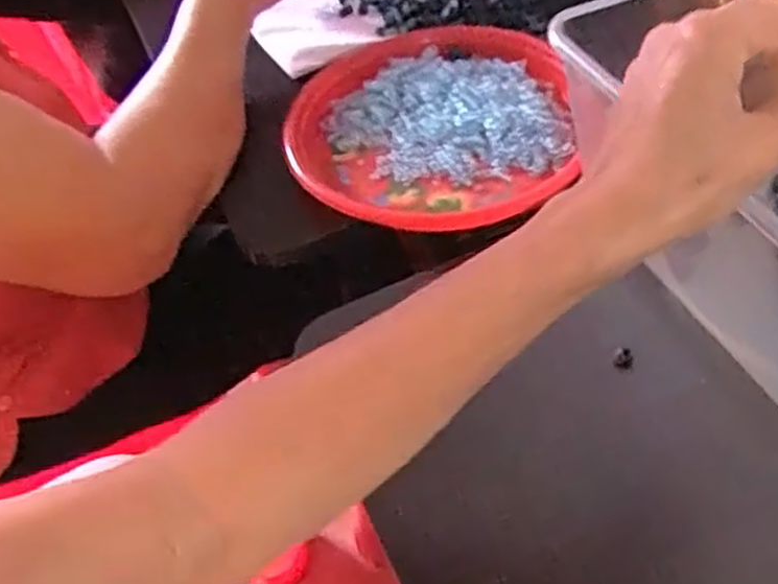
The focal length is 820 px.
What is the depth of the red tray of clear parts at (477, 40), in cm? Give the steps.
Endpoints: (285, 158), (580, 159)
True span ≈ 23.4 cm
Span in pixels = √((580 − 285)² + (159 − 158)²) = 295 px
Depth = focal length × true span / span in pixels = 820 × 23.4 / 295 = 65.0 cm
